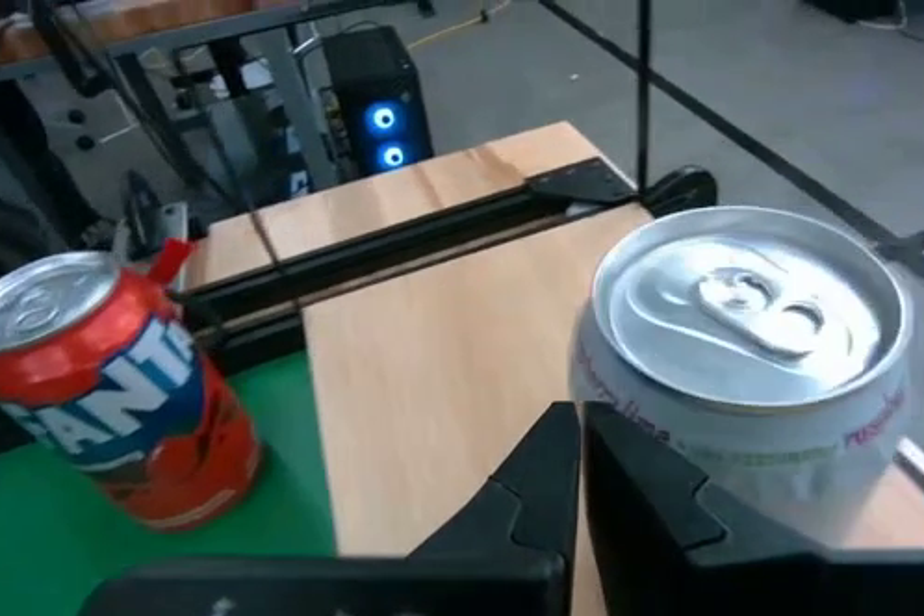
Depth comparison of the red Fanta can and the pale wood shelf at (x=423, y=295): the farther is the pale wood shelf.
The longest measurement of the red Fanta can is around 12.5 cm.
